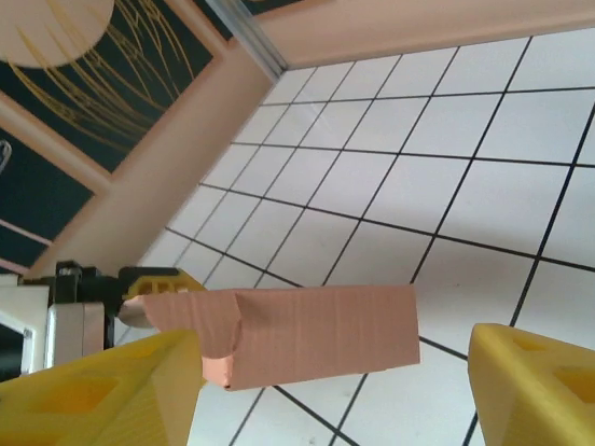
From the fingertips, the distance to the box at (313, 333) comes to 10 centimeters.
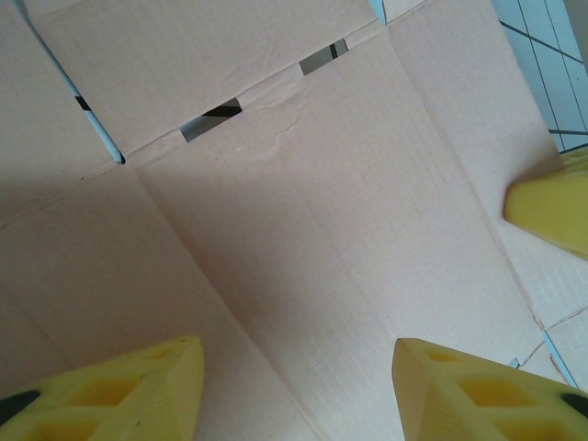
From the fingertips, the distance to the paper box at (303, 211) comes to 5 centimeters.
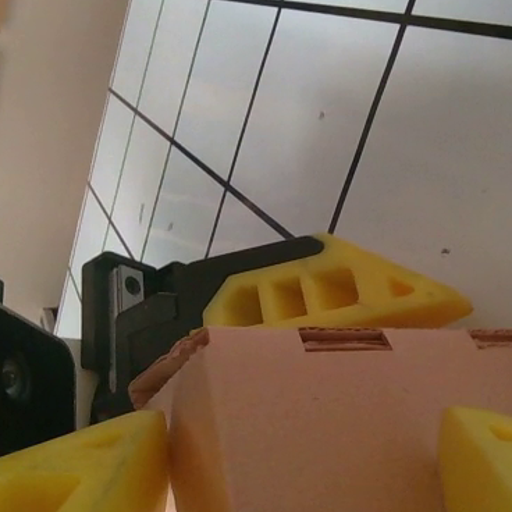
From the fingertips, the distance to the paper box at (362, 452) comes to 1 centimeter.
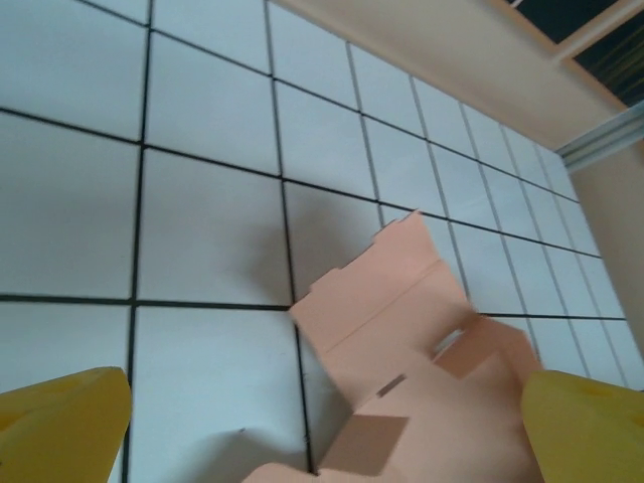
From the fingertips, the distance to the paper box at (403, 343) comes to 16 centimeters.
